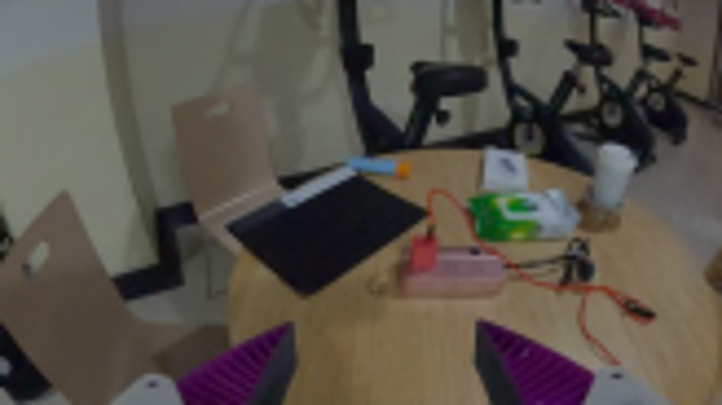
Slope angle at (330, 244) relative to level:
4°
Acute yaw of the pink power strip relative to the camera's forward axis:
86°
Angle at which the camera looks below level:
32°
